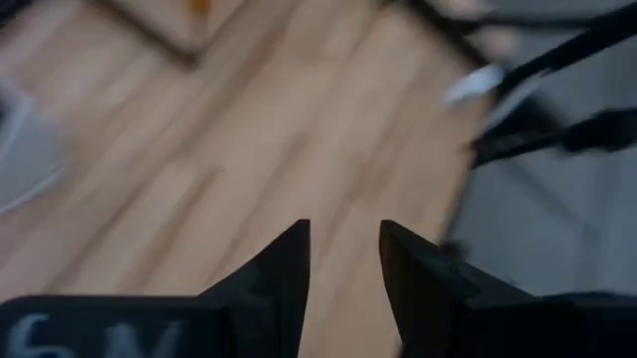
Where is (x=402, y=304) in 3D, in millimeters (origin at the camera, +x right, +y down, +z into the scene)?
(22, 34, 88)

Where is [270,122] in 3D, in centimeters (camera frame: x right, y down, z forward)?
(-8.1, -9.6, 52.0)

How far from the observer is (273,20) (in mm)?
554

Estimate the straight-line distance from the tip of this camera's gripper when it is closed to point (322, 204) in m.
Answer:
0.424

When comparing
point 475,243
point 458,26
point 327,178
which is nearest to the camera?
point 327,178

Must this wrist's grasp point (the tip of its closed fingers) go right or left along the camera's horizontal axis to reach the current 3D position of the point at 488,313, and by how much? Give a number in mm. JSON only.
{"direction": "right", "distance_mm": 18}

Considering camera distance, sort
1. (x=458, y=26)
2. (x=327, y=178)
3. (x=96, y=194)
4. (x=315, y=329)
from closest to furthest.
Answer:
(x=96, y=194)
(x=315, y=329)
(x=327, y=178)
(x=458, y=26)

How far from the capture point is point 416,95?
0.658m

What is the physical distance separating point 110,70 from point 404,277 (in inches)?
19.85

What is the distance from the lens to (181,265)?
43.5 centimetres

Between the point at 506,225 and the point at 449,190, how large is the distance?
5.016 ft

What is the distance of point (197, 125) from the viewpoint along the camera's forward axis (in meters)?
0.474

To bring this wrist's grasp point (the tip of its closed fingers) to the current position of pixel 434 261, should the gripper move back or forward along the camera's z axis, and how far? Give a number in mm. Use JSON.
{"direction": "back", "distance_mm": 34}

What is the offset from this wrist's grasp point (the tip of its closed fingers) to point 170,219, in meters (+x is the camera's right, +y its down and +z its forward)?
(-0.215, 0.032, 0.329)

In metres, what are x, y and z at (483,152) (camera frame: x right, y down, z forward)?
(0.355, -0.065, 0.701)

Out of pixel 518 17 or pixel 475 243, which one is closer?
pixel 518 17

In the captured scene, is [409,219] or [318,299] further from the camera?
[409,219]

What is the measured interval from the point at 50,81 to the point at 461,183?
0.702 metres

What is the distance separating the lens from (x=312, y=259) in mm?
510

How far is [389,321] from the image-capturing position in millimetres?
547

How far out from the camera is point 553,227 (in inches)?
81.69

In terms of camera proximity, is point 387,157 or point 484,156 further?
point 484,156

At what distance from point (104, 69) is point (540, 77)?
79.9cm

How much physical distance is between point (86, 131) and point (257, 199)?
0.789ft

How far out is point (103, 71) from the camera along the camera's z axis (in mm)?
435

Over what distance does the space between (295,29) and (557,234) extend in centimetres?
228.0

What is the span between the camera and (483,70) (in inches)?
24.19
